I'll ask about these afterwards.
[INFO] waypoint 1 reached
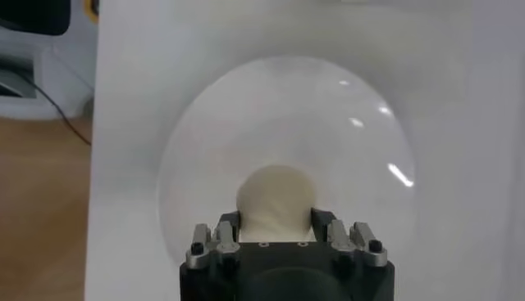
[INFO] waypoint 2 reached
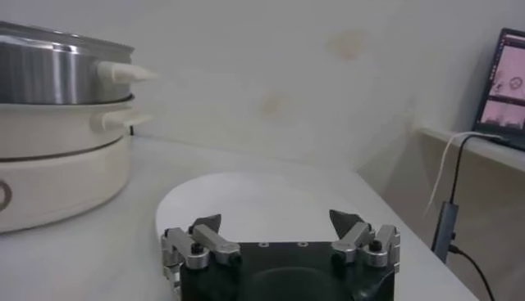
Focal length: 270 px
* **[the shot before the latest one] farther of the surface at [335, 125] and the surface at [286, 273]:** the surface at [335, 125]
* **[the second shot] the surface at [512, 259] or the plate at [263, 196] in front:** the plate at [263, 196]
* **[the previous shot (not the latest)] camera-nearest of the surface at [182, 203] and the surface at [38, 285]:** the surface at [182, 203]
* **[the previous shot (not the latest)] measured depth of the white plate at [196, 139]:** 0.293 metres
